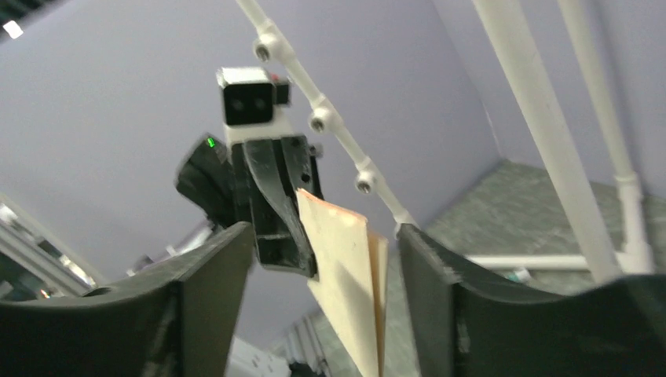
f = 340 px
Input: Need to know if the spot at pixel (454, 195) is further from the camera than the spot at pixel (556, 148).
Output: yes
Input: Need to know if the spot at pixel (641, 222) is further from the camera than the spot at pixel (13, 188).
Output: no
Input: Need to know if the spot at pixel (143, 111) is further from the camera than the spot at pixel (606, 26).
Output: yes
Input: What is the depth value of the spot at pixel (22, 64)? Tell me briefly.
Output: Depth: 64.3 cm.
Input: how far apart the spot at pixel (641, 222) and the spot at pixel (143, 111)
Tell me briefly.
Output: Somewhere around 97.3 cm.
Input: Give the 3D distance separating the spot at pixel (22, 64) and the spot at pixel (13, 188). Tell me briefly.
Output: 24.8 cm or so.
